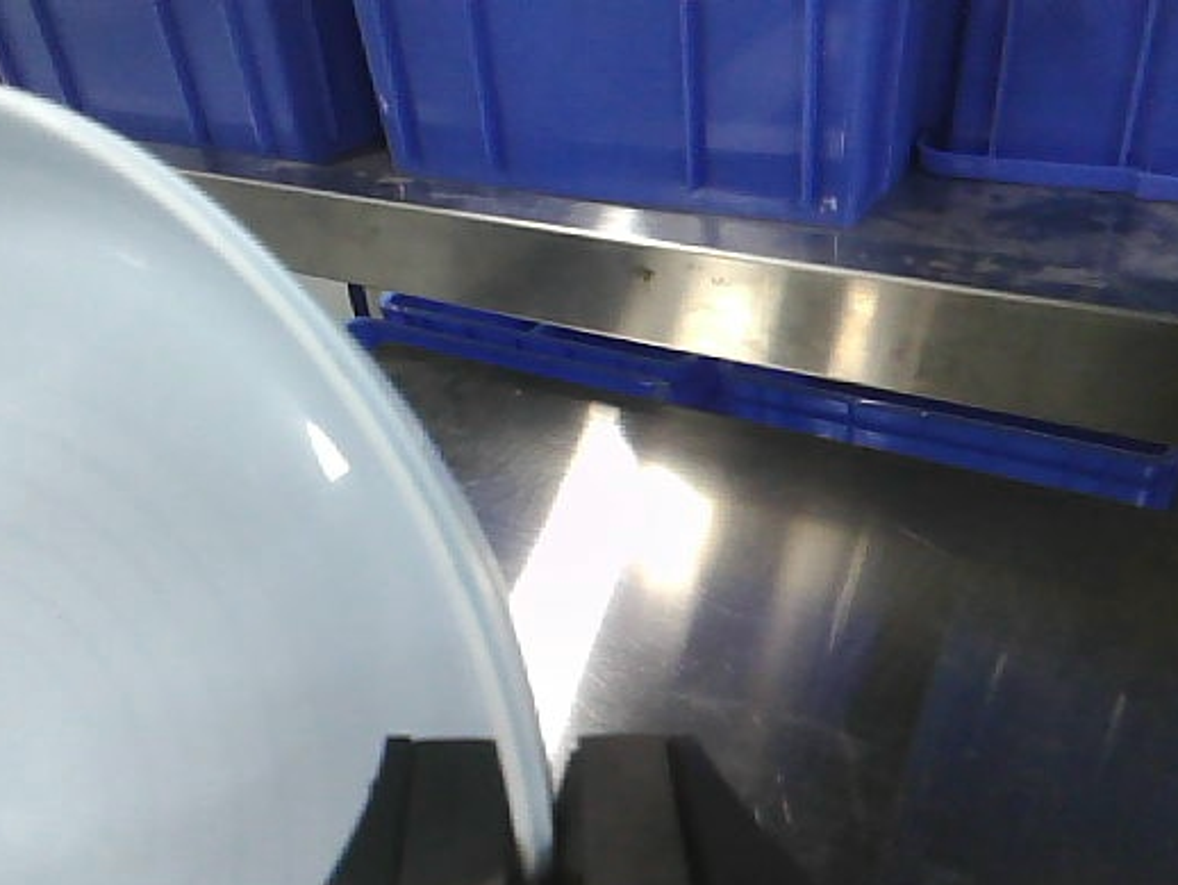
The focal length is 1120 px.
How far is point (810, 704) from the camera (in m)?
0.441
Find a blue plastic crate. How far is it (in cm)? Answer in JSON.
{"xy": [749, 108], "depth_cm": 57.6}
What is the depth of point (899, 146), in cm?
60.3
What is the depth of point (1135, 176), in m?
0.594
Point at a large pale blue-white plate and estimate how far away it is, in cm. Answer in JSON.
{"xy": [148, 558], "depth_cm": 13.7}
